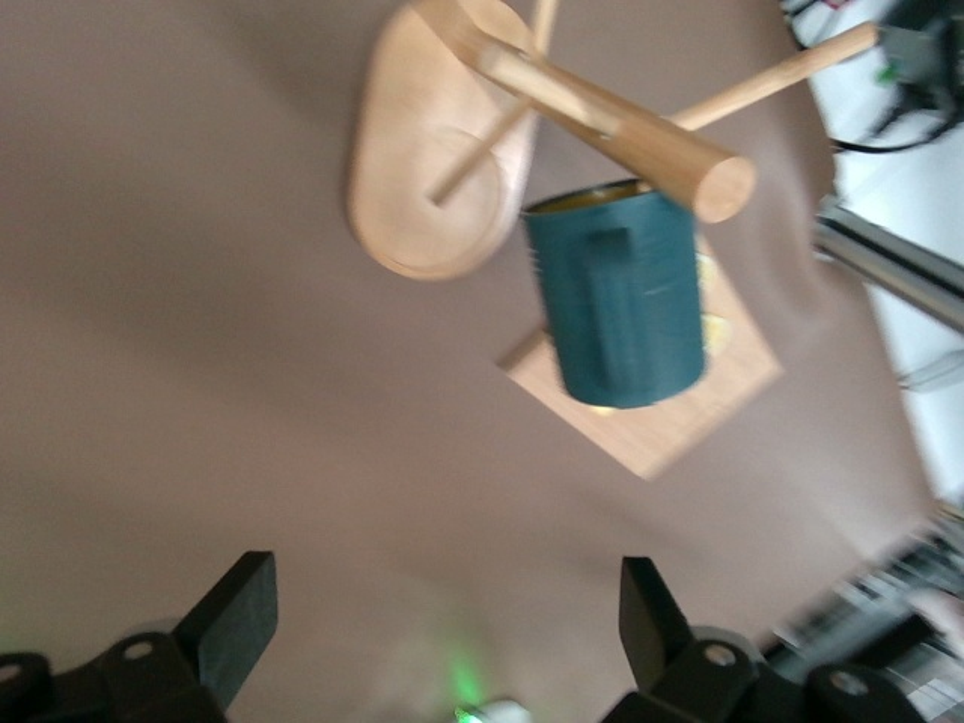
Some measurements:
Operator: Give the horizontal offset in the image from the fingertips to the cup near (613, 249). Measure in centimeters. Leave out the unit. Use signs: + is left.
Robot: -6.1
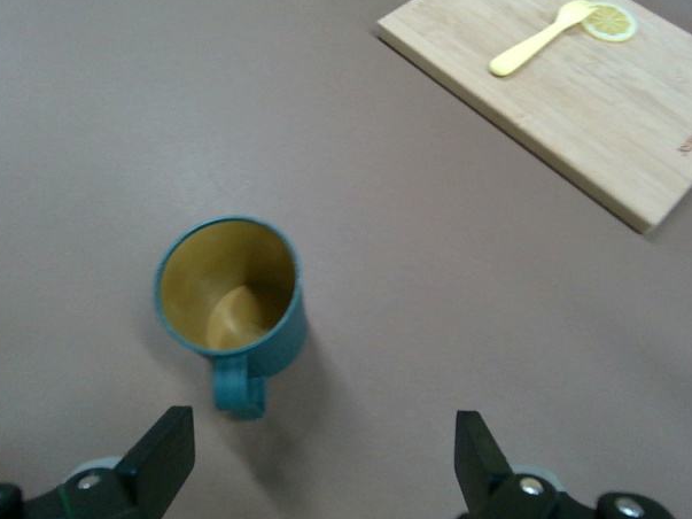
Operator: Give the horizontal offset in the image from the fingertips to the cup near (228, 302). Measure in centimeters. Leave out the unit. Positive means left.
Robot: +8.5
